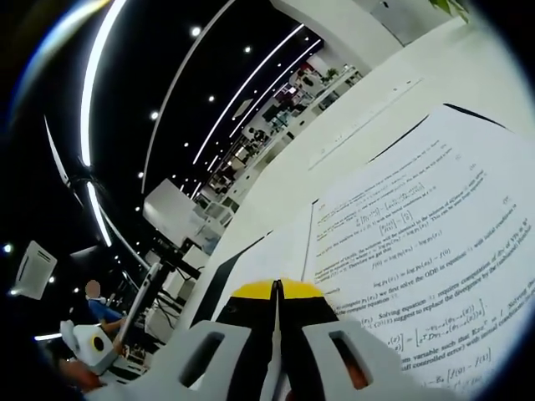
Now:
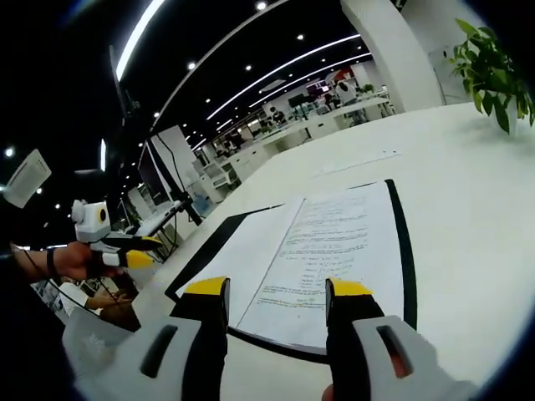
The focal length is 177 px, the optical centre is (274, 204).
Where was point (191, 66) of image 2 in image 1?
[154, 116]
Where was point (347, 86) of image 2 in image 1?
[311, 80]
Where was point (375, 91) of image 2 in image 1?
[339, 73]
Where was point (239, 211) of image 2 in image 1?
[231, 254]
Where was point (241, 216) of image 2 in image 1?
[233, 260]
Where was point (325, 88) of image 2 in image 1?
[292, 90]
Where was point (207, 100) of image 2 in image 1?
[186, 144]
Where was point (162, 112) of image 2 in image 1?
[146, 170]
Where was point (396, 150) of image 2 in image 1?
[408, 82]
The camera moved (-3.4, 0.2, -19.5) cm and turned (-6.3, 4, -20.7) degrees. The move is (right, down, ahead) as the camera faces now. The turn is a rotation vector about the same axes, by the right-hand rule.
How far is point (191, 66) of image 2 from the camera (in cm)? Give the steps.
In image 1: (154, 116)
Lens distortion: too large to triangulate
Depth by eye ≈ 211.5 cm
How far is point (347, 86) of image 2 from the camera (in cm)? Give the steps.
In image 1: (311, 80)
Lens distortion: too large to triangulate
Depth by eye ≈ 331.0 cm
